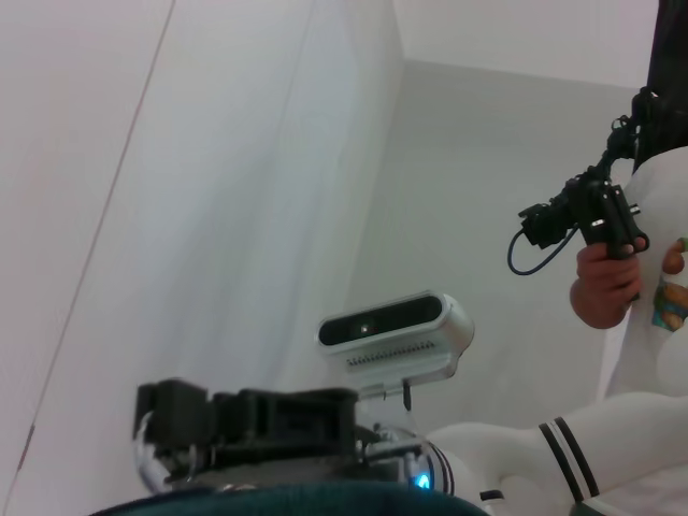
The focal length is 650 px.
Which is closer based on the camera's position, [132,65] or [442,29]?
[132,65]

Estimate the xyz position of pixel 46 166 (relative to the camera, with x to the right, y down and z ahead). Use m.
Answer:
(-0.257, -0.084, 0.585)

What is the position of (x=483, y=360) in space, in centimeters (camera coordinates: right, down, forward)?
(37.3, 25.5, 168.0)

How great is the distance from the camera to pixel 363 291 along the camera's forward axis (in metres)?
1.75

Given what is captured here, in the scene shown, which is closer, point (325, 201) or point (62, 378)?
point (62, 378)

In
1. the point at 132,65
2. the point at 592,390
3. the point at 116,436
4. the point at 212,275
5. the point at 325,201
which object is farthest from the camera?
the point at 592,390

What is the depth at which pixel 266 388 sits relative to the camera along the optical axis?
1.26 metres

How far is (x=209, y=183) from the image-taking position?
87.1 cm

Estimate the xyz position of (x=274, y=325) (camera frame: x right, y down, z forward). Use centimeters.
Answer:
(-11.8, 12.1, 123.2)

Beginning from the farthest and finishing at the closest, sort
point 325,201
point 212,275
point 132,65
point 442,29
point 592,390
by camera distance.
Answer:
point 442,29 > point 592,390 > point 325,201 > point 212,275 > point 132,65

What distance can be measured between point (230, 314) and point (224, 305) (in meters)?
0.03

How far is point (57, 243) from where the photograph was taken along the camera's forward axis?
2.035ft

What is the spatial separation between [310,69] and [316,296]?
51.8 cm

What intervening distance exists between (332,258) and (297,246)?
0.853ft

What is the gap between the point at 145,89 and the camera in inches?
27.50

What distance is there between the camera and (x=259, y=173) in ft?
3.35

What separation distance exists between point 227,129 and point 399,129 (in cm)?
103.3

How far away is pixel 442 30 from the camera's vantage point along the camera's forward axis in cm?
186.4

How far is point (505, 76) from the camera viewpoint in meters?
1.85

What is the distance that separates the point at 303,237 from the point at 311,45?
360 mm

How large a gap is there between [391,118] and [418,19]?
0.31 meters

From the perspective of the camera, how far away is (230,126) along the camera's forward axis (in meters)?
0.89

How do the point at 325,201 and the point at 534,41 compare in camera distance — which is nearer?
the point at 325,201
